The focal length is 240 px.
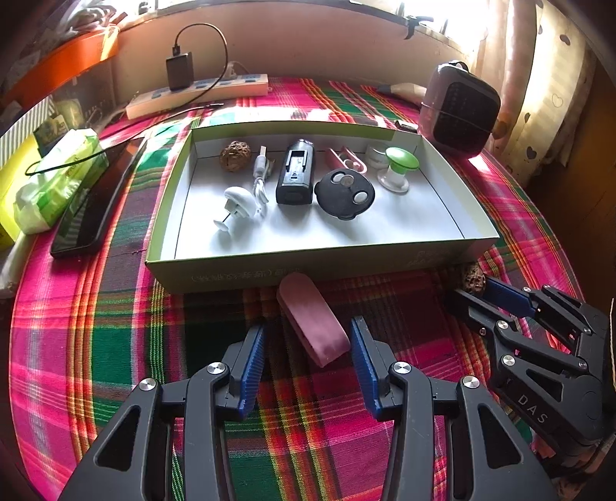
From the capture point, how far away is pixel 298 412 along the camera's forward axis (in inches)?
4.13

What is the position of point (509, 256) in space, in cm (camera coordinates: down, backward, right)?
(-0.6, -18.8, 21.9)

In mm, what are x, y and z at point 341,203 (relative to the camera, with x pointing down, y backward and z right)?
(-42, -166, 24)

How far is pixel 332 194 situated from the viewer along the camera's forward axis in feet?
0.56

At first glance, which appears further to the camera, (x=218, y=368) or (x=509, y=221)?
(x=509, y=221)

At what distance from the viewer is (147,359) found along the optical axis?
0.11 m

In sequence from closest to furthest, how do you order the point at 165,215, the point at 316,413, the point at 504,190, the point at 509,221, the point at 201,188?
the point at 316,413 → the point at 165,215 → the point at 201,188 → the point at 509,221 → the point at 504,190

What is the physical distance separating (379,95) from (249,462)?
0.58 m

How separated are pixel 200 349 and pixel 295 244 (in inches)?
3.54

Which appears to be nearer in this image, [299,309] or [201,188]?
[299,309]

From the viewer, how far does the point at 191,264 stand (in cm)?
10.7

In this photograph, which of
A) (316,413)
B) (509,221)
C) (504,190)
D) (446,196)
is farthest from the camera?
(504,190)

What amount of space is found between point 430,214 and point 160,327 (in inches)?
9.04

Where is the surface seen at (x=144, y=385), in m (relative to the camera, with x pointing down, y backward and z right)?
(0.044, -0.061, -0.058)

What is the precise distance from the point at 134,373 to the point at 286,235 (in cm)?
13.5

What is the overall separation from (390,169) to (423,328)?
0.14 metres

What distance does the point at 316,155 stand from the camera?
8.54 inches

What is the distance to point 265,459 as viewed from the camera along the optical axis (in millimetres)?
88

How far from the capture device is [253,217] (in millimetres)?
167

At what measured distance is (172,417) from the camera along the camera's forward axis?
63 millimetres

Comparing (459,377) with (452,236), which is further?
(452,236)

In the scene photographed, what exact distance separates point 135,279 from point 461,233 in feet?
0.89

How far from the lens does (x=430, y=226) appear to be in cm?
18.7
